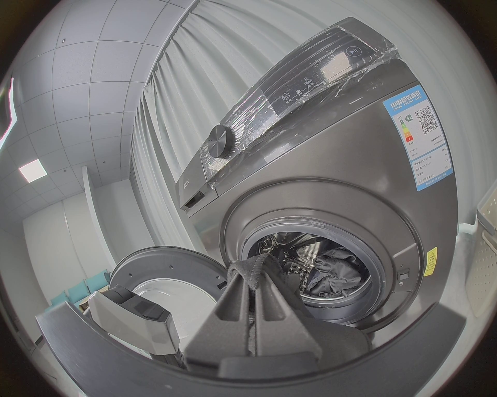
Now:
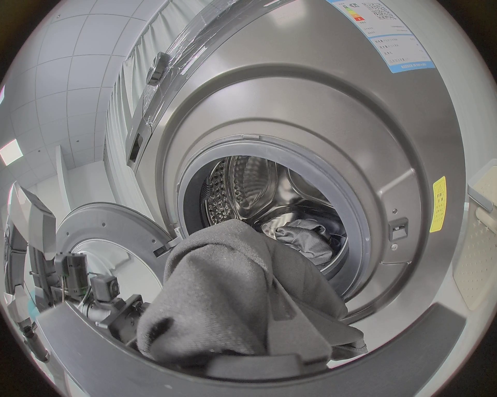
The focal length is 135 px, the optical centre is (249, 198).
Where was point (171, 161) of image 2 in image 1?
[234, 220]
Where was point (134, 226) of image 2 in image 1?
[200, 268]
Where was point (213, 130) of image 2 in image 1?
[278, 209]
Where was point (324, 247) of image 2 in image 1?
[354, 274]
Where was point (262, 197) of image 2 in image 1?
hidden
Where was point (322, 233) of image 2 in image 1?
[353, 261]
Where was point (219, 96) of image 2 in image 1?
[282, 188]
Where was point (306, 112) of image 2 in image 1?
[350, 210]
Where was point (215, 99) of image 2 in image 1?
[279, 189]
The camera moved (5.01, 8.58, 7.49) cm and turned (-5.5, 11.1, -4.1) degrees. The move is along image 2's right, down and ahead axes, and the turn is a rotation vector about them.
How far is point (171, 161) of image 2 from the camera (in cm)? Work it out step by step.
In image 1: (234, 220)
Lens distortion: too large to triangulate
Depth ≈ 22.4 cm
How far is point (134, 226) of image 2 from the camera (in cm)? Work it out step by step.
In image 1: (200, 268)
Lens distortion: too large to triangulate
Depth ≈ 24.6 cm
